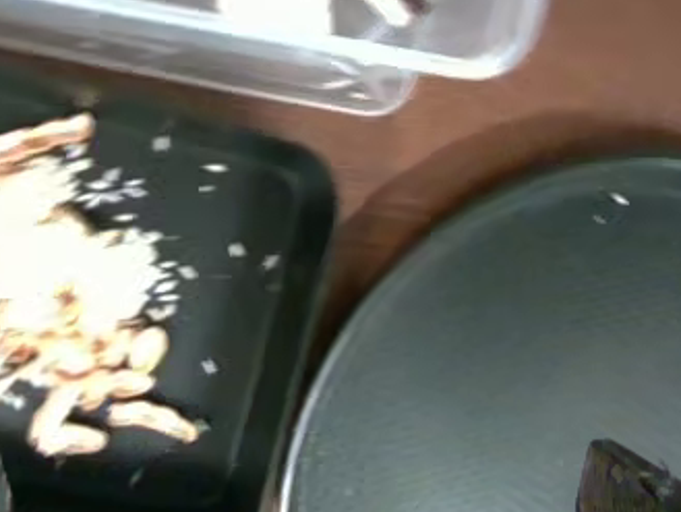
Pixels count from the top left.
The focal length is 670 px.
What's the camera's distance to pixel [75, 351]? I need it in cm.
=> It's about 29.2 cm away.
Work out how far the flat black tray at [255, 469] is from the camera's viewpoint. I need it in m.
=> The flat black tray at [255, 469] sits about 0.306 m away.
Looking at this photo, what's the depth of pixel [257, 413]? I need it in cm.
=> Approximately 31.9 cm.
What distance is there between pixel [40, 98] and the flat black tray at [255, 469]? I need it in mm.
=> Just about 190 mm.
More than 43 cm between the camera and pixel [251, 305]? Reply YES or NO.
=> NO
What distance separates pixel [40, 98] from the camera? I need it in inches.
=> 11.1 in.
